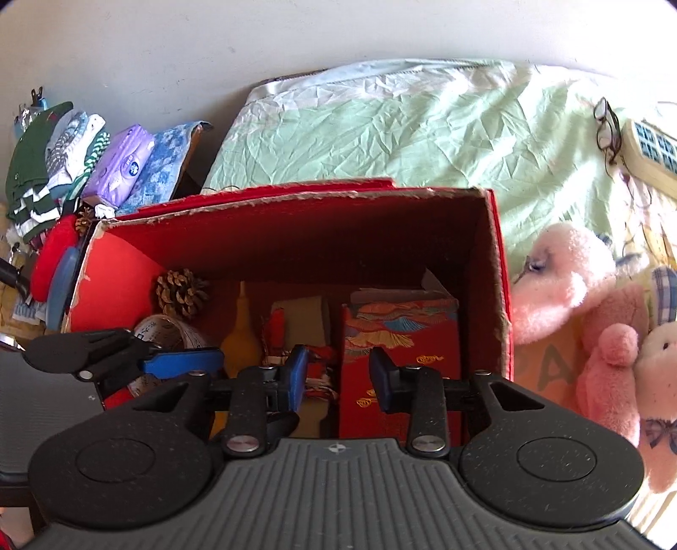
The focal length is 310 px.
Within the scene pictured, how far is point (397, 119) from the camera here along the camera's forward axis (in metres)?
0.359

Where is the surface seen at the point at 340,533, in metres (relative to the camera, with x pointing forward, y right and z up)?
(0.036, 0.000, -0.039)

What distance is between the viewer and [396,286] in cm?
26.9

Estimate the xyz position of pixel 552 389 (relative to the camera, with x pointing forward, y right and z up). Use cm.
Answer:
(20.6, 17.8, -9.5)

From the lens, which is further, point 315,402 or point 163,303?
point 163,303

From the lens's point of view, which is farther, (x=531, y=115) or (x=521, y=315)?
(x=531, y=115)

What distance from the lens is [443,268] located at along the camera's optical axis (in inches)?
8.97

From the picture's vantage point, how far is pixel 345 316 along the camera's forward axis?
0.742ft

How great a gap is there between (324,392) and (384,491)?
6.94 inches

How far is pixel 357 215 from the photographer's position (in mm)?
179

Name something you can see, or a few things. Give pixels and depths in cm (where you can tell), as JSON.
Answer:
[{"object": "red patterned packet", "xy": [402, 334], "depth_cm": 21.3}, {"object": "green bedsheet", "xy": [402, 127], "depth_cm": 35.1}, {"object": "purple tissue pack", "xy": [123, 165], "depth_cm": 43.4}, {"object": "remote", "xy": [652, 148]}, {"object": "clear roll", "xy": [169, 332]}, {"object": "pine cone", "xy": [182, 292], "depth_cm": 27.4}]

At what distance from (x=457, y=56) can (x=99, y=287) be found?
56.4 centimetres

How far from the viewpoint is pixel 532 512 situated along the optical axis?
0.033 meters

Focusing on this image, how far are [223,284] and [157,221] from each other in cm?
11.6

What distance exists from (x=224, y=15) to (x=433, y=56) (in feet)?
1.144

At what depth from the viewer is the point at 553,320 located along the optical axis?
0.577 ft

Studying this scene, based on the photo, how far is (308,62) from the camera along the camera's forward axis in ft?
1.474

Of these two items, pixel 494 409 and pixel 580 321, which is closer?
pixel 494 409
